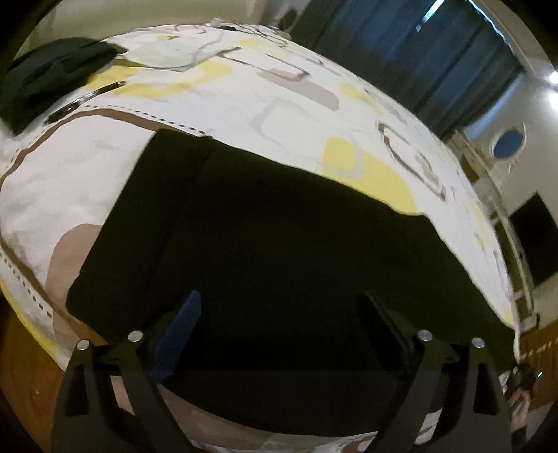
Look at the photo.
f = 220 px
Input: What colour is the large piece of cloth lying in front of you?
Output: Black or very dark.
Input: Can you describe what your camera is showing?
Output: A dark piece of cloth, possibly a garment, is spread out on a surface covered with patterned fabric, with two dark gripper fingers at the bottom of the view.
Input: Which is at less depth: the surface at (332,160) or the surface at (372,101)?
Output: the surface at (332,160)
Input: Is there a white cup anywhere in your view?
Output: No, there is no white cup in view.
